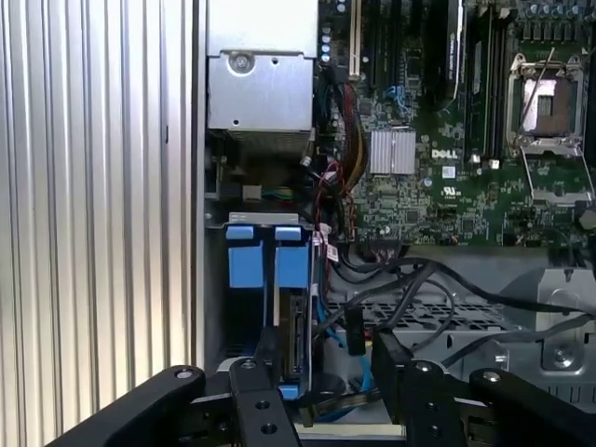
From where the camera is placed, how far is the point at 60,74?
0.38m

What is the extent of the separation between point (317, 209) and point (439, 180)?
14.5 cm

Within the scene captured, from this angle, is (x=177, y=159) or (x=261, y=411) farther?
(x=177, y=159)

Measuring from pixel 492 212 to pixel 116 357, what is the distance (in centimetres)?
42.5

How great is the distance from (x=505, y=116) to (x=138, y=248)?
402 millimetres

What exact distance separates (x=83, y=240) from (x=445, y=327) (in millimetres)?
365

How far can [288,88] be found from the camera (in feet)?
0.72

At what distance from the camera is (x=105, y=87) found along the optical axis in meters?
0.38

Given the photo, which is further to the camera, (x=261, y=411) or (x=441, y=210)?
(x=441, y=210)

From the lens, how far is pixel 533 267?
390 millimetres

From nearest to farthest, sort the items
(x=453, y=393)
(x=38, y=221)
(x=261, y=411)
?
(x=261, y=411), (x=453, y=393), (x=38, y=221)

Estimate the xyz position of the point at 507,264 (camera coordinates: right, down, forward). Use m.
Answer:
(0.224, 0.039, 0.390)

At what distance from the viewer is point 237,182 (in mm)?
269

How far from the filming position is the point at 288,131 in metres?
0.22

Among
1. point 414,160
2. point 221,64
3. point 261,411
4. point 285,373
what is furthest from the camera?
point 414,160

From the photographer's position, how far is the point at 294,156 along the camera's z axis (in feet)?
1.12

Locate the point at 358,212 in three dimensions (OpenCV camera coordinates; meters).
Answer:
(0.062, -0.016, 0.370)

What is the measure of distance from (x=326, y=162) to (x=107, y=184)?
23.2 centimetres

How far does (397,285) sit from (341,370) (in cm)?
11.5

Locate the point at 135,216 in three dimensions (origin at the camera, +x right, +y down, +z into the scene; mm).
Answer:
(-172, -13, 391)

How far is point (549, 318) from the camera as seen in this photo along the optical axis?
296mm

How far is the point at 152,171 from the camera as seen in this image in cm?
39.0

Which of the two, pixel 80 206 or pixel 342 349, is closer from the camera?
pixel 342 349
